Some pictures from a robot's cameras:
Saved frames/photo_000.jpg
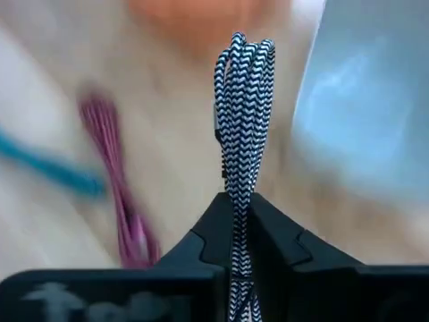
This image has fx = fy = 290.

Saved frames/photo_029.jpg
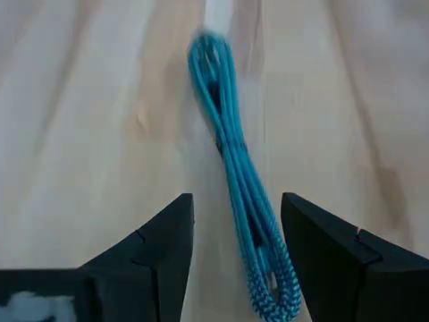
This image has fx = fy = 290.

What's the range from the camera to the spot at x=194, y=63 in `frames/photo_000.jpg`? 29.2 centimetres
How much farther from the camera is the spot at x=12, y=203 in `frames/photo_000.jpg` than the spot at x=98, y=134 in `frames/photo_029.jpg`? 7.9 centimetres
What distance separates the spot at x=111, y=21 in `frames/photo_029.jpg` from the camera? 22.4 centimetres
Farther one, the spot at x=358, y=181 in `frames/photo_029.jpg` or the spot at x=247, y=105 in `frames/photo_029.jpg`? the spot at x=247, y=105 in `frames/photo_029.jpg`
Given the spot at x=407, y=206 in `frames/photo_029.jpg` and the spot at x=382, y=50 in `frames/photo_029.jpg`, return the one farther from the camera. the spot at x=382, y=50 in `frames/photo_029.jpg`
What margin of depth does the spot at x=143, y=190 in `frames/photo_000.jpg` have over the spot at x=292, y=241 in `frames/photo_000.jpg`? 18.3 centimetres
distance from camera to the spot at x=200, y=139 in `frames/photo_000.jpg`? 26.5 centimetres
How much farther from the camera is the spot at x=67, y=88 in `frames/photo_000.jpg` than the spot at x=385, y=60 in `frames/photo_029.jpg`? 9.3 centimetres
